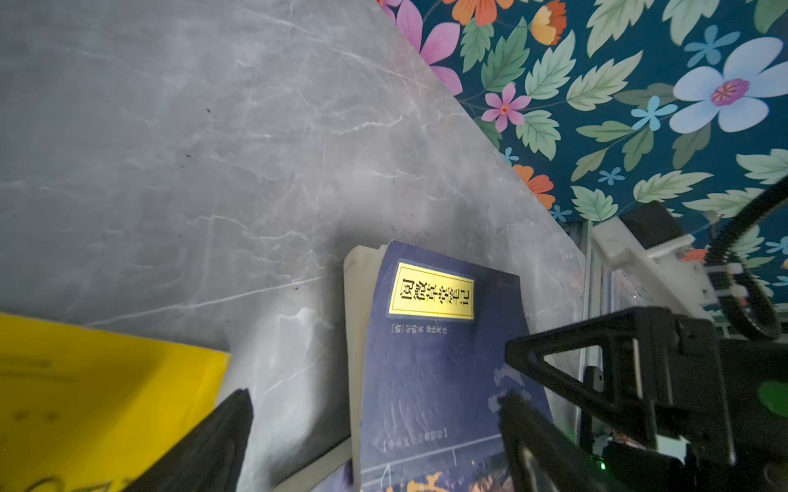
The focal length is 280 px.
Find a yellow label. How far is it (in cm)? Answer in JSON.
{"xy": [433, 294], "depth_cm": 20.2}
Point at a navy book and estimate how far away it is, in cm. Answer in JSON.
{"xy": [447, 315], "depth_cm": 21.2}
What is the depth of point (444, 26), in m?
0.341
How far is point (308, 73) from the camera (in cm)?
22.5
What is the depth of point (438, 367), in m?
0.195
